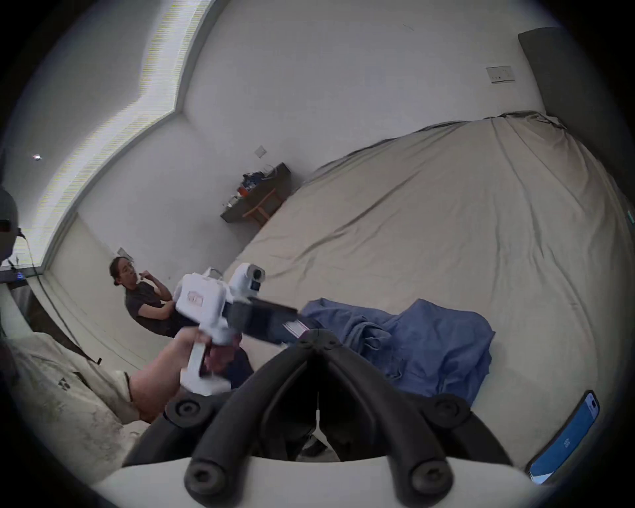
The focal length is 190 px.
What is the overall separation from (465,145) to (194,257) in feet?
8.749

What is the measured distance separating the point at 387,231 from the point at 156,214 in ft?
8.195

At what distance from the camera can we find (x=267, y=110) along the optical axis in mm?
1327

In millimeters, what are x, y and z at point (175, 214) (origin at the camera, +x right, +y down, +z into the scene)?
(-1748, -491, 1859)

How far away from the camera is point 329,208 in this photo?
0.854m

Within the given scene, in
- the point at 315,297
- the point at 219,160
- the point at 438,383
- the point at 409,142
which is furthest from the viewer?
the point at 219,160

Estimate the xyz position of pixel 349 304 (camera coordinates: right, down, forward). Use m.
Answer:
(0.075, 0.116, 0.424)

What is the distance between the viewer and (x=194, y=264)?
2022 mm

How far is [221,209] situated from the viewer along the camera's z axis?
221.7cm

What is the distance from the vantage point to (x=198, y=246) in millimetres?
2055

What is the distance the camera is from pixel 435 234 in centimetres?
40.3

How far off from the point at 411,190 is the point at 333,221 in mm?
325

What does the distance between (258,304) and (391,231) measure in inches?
16.56

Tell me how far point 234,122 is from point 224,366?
86.90 inches

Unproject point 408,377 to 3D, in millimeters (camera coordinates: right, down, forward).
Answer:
(142, 191, 229)

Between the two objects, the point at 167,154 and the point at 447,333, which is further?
the point at 167,154

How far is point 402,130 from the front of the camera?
1.010 metres

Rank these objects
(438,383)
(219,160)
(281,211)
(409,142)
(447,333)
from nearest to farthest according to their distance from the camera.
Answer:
(438,383)
(447,333)
(409,142)
(281,211)
(219,160)

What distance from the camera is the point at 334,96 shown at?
1024mm

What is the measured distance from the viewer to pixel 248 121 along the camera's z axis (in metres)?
1.506

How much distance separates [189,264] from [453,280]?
2.499 metres

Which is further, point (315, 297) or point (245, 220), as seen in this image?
point (245, 220)
